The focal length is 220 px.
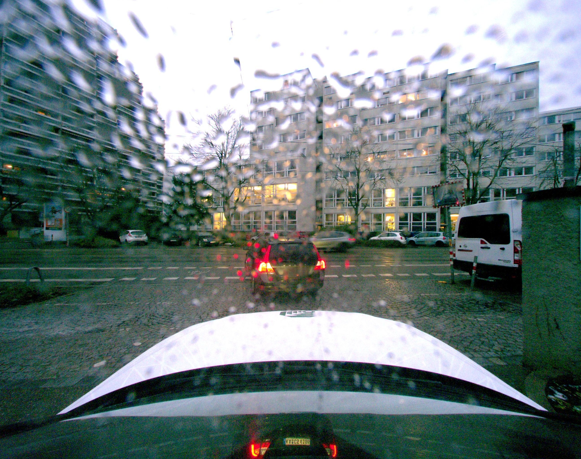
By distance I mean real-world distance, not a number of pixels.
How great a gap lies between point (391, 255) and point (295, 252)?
10.1 metres

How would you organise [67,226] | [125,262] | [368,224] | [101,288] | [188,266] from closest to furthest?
[101,288]
[188,266]
[125,262]
[67,226]
[368,224]

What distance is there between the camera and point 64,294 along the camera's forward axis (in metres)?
5.55

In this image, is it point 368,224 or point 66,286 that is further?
point 368,224

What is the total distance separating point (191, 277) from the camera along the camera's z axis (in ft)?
25.3

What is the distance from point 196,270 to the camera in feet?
28.7

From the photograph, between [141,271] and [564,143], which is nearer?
[564,143]

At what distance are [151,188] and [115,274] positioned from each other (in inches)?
2772

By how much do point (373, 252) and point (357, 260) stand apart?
4.85 meters

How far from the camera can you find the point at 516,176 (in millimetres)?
31826

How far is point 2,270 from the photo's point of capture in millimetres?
8315

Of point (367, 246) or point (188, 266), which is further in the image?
point (367, 246)

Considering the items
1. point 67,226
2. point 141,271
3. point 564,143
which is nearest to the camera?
point 564,143

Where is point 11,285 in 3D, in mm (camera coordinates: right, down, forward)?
(-7756, 1550, 5947)

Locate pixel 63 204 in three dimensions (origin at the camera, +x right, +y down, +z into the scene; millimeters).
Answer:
(-22163, -2247, 20823)

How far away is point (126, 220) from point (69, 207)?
7.91 meters

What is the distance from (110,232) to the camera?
25.3 m

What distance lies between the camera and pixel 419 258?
12303 mm

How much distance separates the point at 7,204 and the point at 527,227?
202 ft

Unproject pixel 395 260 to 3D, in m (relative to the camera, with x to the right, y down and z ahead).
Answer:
(5.19, 1.67, 11.20)

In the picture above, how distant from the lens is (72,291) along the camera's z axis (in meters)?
5.88

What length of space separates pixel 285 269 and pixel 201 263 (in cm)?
678

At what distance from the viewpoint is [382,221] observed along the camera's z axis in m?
33.6
